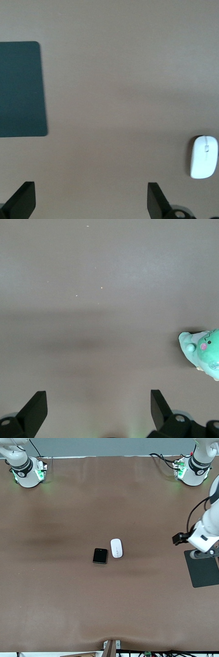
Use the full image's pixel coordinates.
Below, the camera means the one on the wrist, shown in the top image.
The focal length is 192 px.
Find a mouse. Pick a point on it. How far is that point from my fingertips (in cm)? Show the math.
Where the fingertips would meet: at (91, 192), depth ~ 16.4 cm
Mouse: at (203, 156), depth ~ 44.9 cm
Ahead = object depth - fingertip depth = 44.9 - 16.4 = 28.5 cm
Right of the fingertips ~ 24.8 cm
Down from the fingertips ~ 2.3 cm
Straight-line distance = sqrt(ahead**2 + right**2 + down**2) = sqrt(28.5**2 + 24.8**2 + 2.3**2) = 37.8 cm
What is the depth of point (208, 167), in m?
0.459
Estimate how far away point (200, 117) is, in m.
0.449
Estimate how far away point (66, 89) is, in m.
0.423
